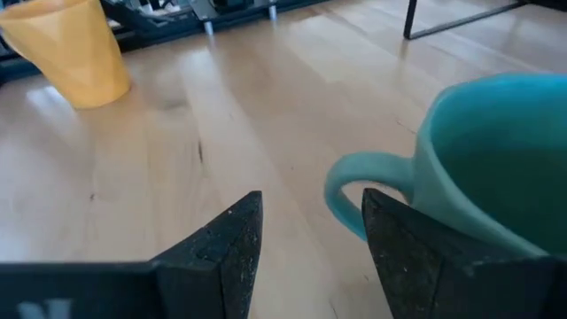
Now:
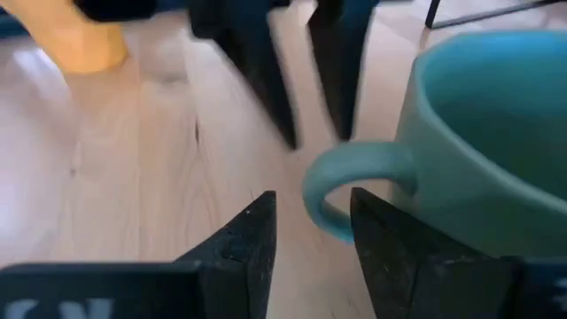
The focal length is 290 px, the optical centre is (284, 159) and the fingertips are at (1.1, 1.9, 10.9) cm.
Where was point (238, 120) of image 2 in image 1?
[237, 138]
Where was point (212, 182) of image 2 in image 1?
[217, 195]
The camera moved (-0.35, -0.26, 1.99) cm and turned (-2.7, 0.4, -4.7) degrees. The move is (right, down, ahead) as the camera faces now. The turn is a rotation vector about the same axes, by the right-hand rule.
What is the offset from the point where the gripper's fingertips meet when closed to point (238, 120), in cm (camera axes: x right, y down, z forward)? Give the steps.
In image 1: (237, 138)
Lens distortion: small
With the camera's turn undone = (237, 138) rotated by (2.7, -0.4, 4.7) degrees = (237, 120)
Parallax in x = 237 − 238 = -1 px, too small to triangulate
Estimated depth ≈ 23.1 cm
Right of the camera = (x − centre x) × depth ÷ focal length = (238 − 284) × 23.1 ÷ 290 = -3.7 cm
Down from the camera = (y − centre y) × depth ÷ focal length = (120 − 159) × 23.1 ÷ 290 = -3.1 cm
Offset = (right, down, depth) − fingertips = (-3.7, -3.1, 23.1) − (1.1, 1.9, 10.9) = (-4.8, -5.0, 12.2) cm
Between the fingers? no
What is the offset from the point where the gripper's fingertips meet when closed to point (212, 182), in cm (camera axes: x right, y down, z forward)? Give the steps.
In image 1: (217, 195)
Lens distortion: small
With the camera's turn undone = (217, 195) rotated by (2.7, -0.4, 4.7) degrees = (213, 176)
Parallax in y = 176 − 182 = -6 px, too small to triangulate
Estimated depth ≈ 18.7 cm
Right of the camera = (x − centre x) × depth ÷ focal length = (212 − 284) × 18.7 ÷ 290 = -4.6 cm
Down from the camera = (y − centre y) × depth ÷ focal length = (182 − 159) × 18.7 ÷ 290 = 1.5 cm
Offset = (right, down, depth) − fingertips = (-4.6, 1.5, 18.7) − (1.1, 1.9, 10.9) = (-5.7, -0.4, 7.8) cm
Between the fingers? no
